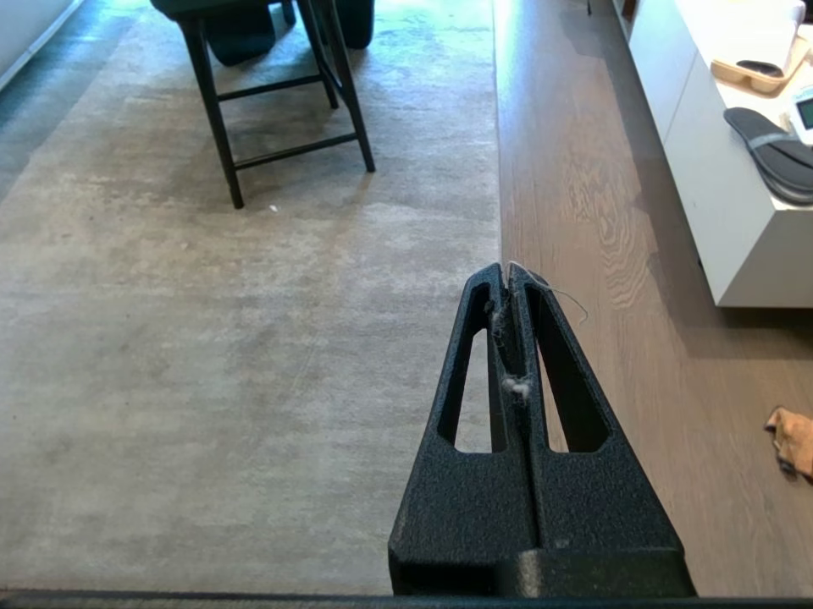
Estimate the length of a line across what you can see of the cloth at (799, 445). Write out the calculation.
True size ≈ 12.0 cm
Opposite edges: (790, 472), (810, 417)
Apparent size = √((810 − 790)² + (472 − 417)²) = 59 px
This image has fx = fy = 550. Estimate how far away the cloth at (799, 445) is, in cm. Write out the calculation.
Distance from the camera = focal length × true size / apparent size = 550 × 12.0 / 59 = 111.9 cm
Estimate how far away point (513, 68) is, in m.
2.03
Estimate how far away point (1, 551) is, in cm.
102.3
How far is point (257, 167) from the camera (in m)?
1.68
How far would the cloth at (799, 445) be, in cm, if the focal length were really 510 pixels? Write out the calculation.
Distance from the camera = focal length × true size / apparent size = 510 × 12.0 / 59 = 103.7 cm
